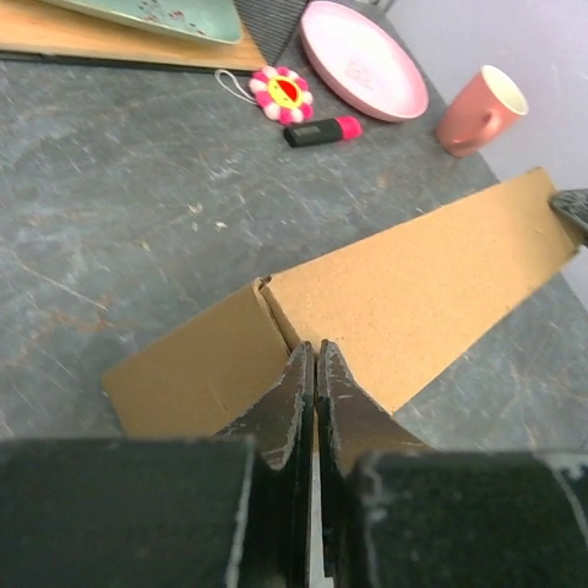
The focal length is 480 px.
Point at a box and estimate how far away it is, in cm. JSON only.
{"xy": [407, 297], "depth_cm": 19.2}
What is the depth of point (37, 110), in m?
0.353
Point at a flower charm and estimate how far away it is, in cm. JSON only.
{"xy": [282, 94], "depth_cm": 50.0}
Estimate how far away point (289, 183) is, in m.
0.467
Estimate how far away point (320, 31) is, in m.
0.623
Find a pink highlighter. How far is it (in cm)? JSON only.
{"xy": [336, 129], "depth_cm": 52.7}
